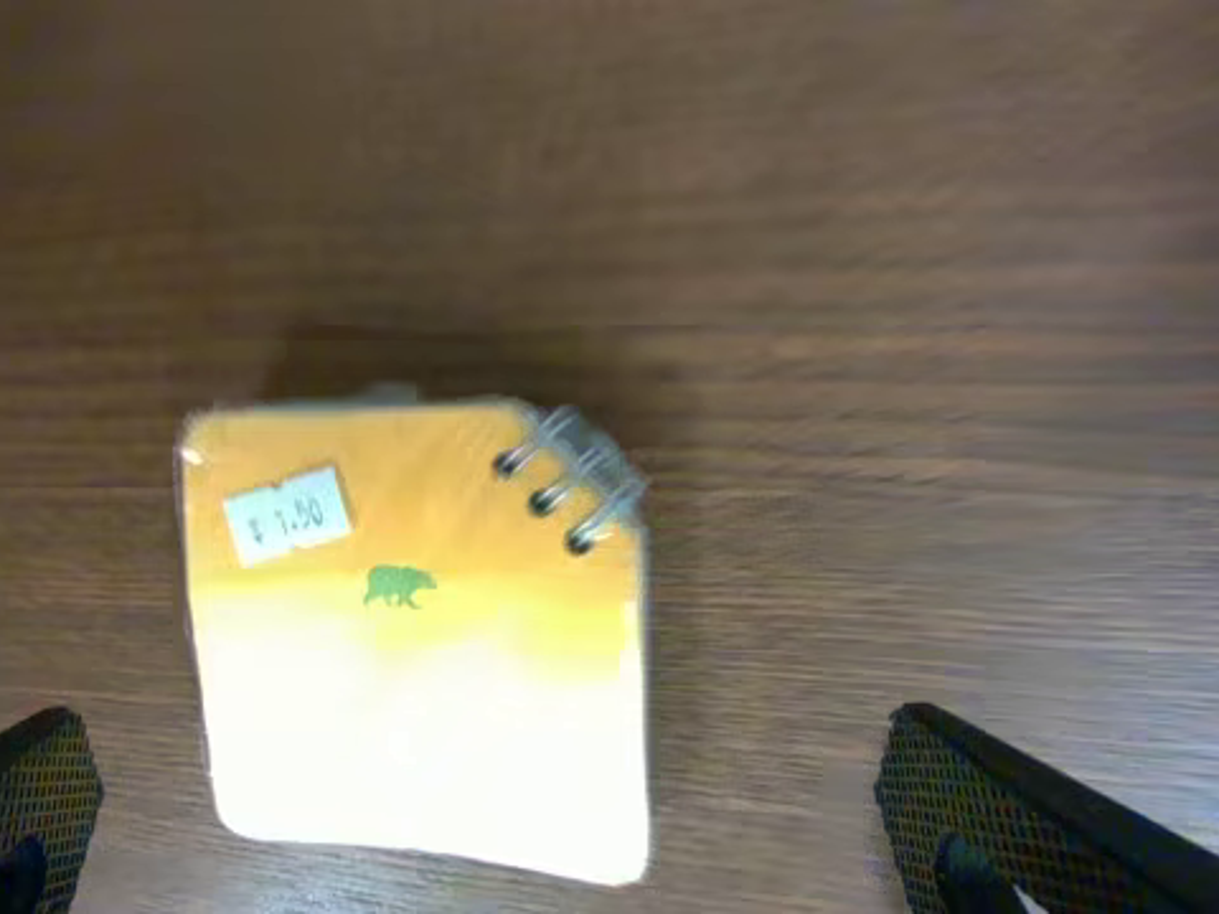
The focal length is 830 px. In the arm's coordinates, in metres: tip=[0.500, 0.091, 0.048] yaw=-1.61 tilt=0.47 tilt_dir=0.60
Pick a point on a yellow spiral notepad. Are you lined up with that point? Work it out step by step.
Yellow spiral notepad: at (415, 534)
Spot straight below the gripper: (561, 653)
Error right in the image ≈ -0.024 m
Error up in the image ≈ 0.018 m
Image right, in the arm's axes = (cos(yaw), sin(yaw)) = (cos(-1.61), sin(-1.61)) = (-0.039, -0.999)
Image up, in the arm's axes = (-sin(yaw), cos(yaw)) = (0.999, -0.039)
Move = error right × image right + error up × image up = -0.024 × (-0.039, -0.999) + 0.018 × (0.999, -0.039) = (0.019, 0.023) m
New position = tip + move = (0.500, 0.091) + (0.019, 0.023) = (0.519, 0.114) m
Length of the move = √(0.019² + 0.023²) = 0.030 m
Lined up (within 0.02 m)? 0.030 ≥ 0.02, so no
